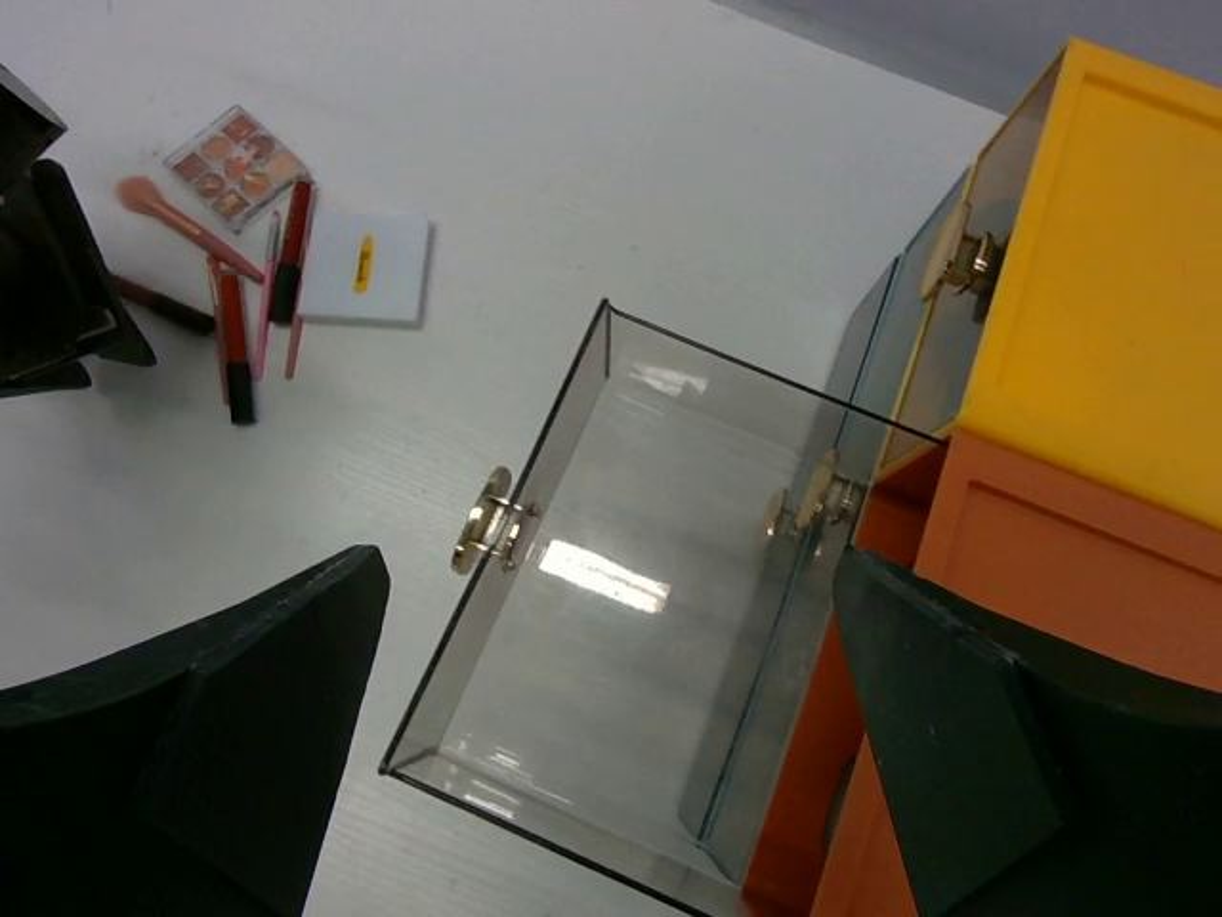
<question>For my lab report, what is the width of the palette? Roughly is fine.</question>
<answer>Width-wise, the palette comes in at 65mm.</answer>
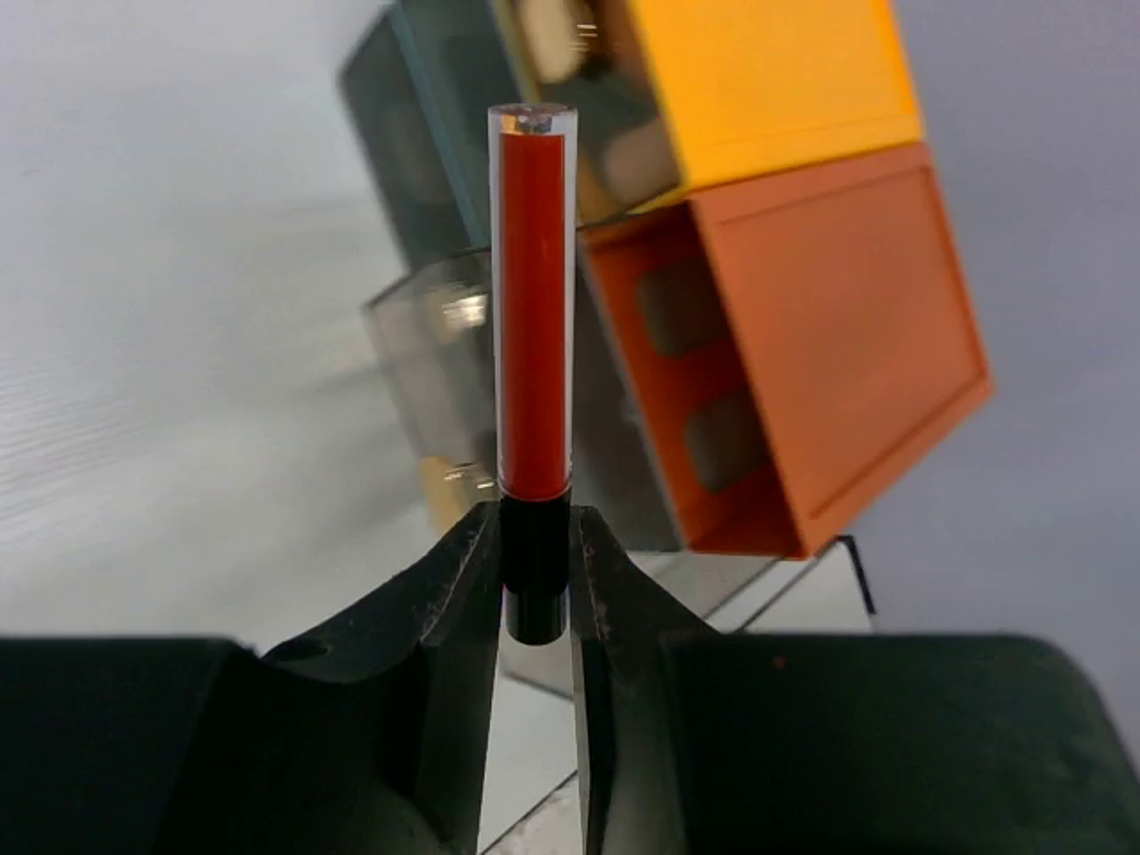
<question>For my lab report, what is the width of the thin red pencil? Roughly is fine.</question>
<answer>Width-wise, the thin red pencil comes in at 12mm.</answer>
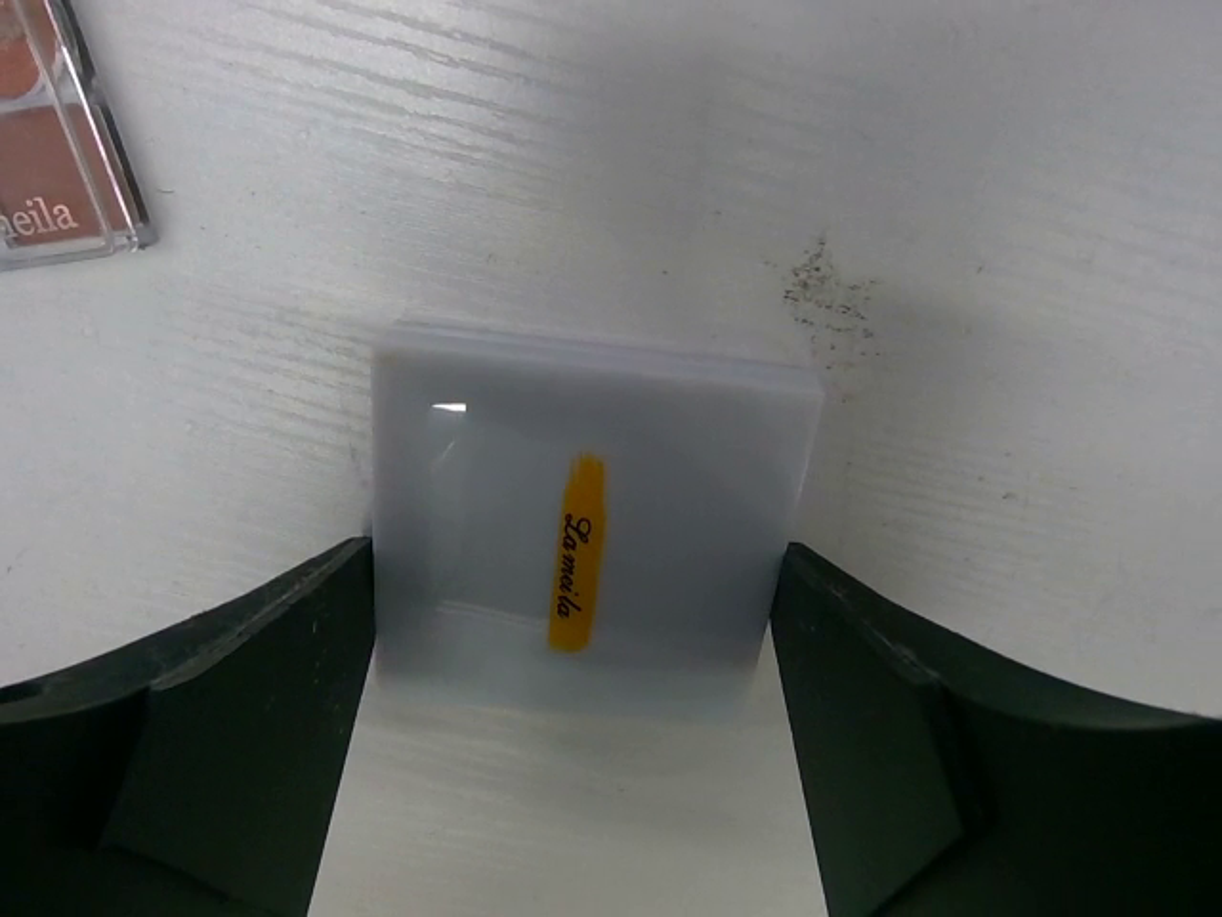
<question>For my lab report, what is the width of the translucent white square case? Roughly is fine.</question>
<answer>Width-wise, the translucent white square case comes in at 75mm.</answer>
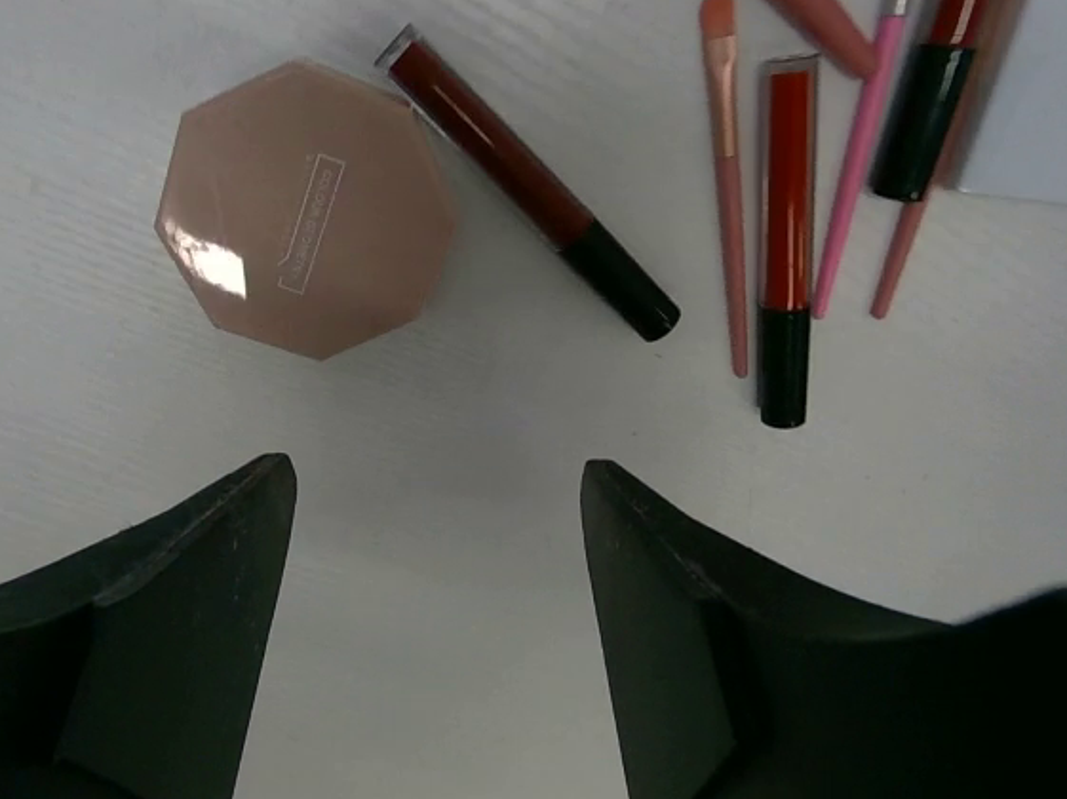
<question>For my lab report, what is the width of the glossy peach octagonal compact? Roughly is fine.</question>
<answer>Width-wise, the glossy peach octagonal compact comes in at 62mm.</answer>
